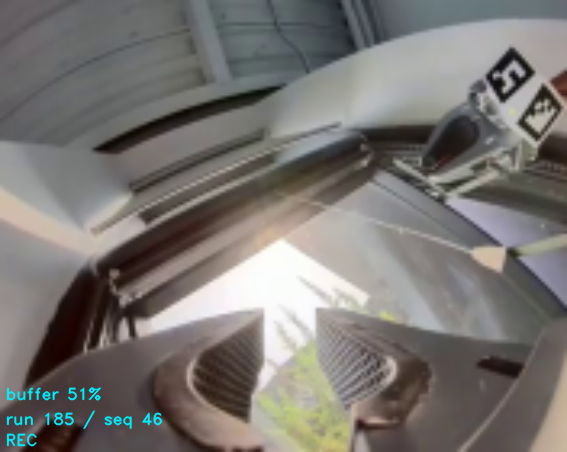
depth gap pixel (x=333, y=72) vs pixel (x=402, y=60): 16.7 cm
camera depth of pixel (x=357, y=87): 44.8 cm
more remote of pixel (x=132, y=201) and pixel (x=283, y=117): pixel (x=283, y=117)
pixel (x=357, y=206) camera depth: 45.3 cm
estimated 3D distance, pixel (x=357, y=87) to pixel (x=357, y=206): 35.6 cm
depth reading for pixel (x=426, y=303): 29.2 cm
